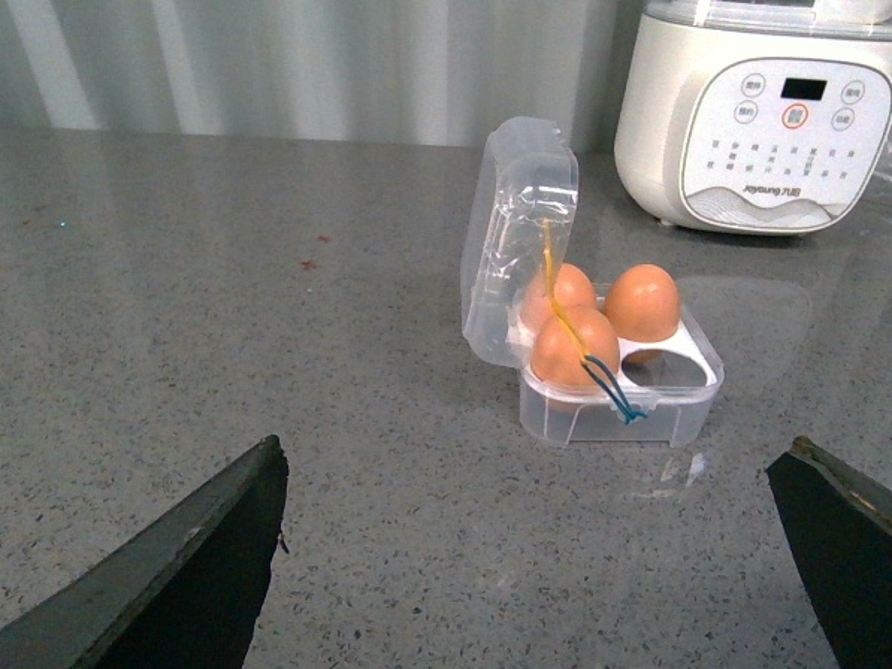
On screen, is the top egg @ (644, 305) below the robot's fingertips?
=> no
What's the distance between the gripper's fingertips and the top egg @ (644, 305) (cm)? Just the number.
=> 22.7
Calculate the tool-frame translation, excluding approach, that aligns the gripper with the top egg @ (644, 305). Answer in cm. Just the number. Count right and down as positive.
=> [8.0, 7.4]
